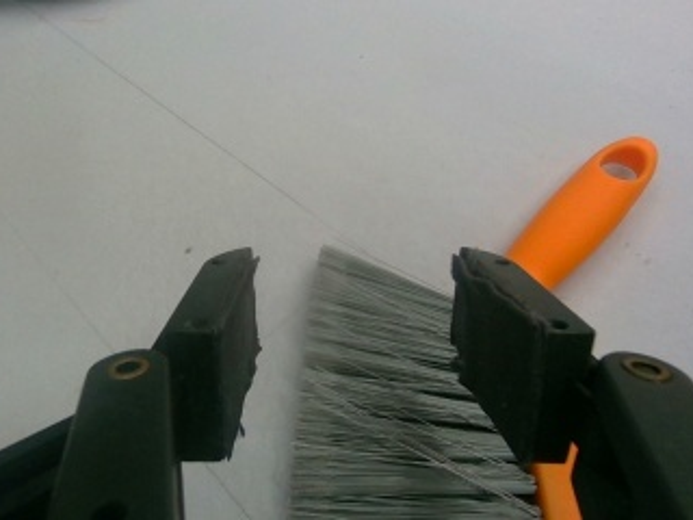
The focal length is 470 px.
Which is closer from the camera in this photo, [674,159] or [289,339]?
[289,339]

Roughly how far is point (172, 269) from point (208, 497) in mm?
84

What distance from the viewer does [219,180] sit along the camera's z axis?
0.678 ft

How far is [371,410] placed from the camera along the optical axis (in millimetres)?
152

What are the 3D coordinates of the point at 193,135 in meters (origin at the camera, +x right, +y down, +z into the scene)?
(-0.074, -0.061, 0.224)

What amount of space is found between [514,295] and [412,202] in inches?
4.95

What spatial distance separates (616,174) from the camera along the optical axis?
21.3cm

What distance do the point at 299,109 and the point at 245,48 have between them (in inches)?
2.60

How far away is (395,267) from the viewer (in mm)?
184

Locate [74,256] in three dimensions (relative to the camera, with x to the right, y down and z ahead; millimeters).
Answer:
(-108, -1, 180)

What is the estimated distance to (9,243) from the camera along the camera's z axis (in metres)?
0.182

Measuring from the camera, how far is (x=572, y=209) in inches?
7.52

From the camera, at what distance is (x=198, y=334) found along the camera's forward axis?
2.74 inches

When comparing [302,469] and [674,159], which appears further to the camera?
[674,159]

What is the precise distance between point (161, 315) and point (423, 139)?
14.3 cm

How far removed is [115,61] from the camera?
0.847 feet

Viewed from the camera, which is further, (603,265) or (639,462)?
(603,265)
